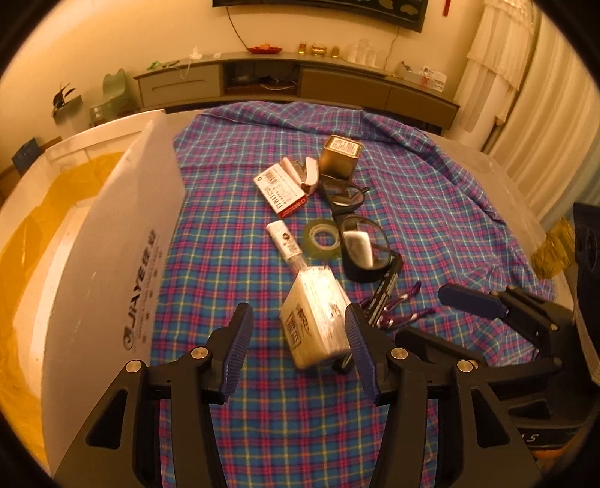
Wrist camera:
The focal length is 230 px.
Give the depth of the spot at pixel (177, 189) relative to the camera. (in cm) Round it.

23

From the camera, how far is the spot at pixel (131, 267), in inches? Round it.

6

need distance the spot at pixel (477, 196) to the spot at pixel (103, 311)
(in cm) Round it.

52

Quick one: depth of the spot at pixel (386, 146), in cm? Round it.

39

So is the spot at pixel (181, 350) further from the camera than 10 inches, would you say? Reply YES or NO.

NO

